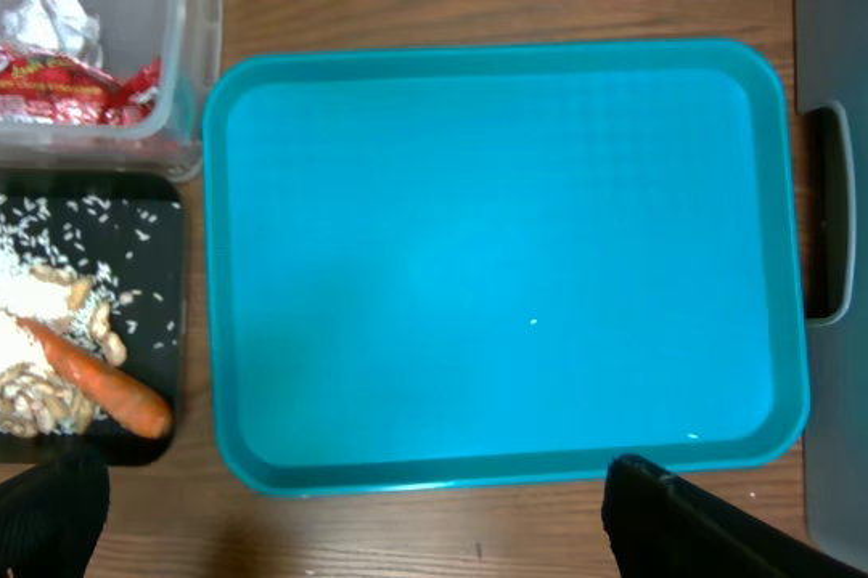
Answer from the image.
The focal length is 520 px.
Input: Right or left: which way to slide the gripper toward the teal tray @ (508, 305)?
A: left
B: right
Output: B
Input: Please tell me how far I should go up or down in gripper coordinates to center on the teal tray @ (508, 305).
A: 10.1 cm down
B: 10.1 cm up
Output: A
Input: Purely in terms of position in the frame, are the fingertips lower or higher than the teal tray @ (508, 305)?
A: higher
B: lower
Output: B
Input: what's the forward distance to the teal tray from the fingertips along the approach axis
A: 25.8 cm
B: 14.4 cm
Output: A
